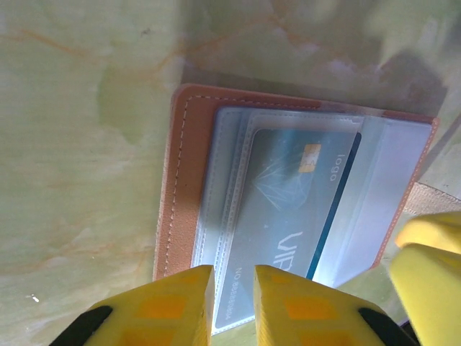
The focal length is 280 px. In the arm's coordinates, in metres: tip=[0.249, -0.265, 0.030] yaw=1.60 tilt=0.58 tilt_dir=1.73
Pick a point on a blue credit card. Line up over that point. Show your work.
Blue credit card: at (295, 169)
Going straight down, the gripper lands at: (223, 249)
Offset right in the picture ≈ 0.030 m
Offset up in the picture ≈ 0.025 m
Picture right, in the arm's axes = (cos(yaw), sin(yaw)) = (cos(1.60), sin(1.60)) = (-0.029, 1.000)
Picture up, in the arm's axes = (-sin(yaw), cos(yaw)) = (-1.000, -0.029)
Move = offset right × picture right + offset up × picture up = 0.030 × (-0.029, 1.000) + 0.025 × (-1.000, -0.029) = (-0.026, 0.029) m
New position = tip + move = (0.249, -0.265) + (-0.026, 0.029) = (0.223, -0.236) m
Length of the move = √((-0.026)² + 0.029²) = 0.039 m
Lined up before the move (within 0.02 m)? 0.039 ≥ 0.02, so no
